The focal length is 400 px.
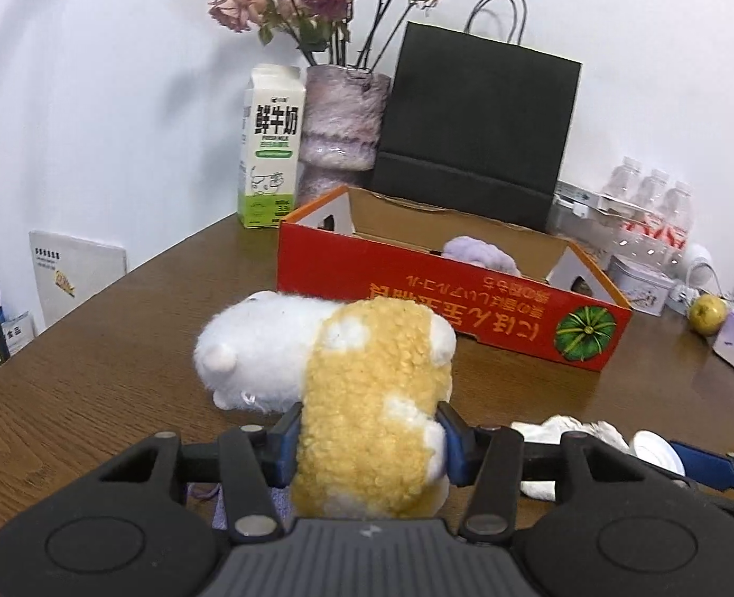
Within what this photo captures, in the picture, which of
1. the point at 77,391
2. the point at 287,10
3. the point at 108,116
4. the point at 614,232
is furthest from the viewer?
the point at 108,116

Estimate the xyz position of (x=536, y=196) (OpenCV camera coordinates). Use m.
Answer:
(0.235, -0.144, 0.500)

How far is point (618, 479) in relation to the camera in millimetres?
74

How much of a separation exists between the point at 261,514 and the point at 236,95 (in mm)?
726

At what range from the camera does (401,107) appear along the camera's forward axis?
0.497 metres

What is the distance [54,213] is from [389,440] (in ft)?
3.647

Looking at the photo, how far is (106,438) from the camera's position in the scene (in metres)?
0.179

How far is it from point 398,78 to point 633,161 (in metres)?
0.409

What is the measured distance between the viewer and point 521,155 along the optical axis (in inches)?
19.13

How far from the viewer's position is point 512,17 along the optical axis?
1.616 feet

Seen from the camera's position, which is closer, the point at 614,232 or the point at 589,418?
the point at 589,418

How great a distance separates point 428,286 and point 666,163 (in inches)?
22.83

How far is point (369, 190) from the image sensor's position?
565mm

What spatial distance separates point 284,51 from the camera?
0.577 m

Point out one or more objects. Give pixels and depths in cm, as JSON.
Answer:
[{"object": "plush toy", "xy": [364, 384], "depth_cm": 12.9}, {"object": "red box", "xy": [448, 299], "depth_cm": 32.9}]

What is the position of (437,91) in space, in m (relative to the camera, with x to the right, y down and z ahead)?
(0.095, -0.284, 0.480)

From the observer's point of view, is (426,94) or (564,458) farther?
(426,94)

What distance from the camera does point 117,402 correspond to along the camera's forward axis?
0.207 meters
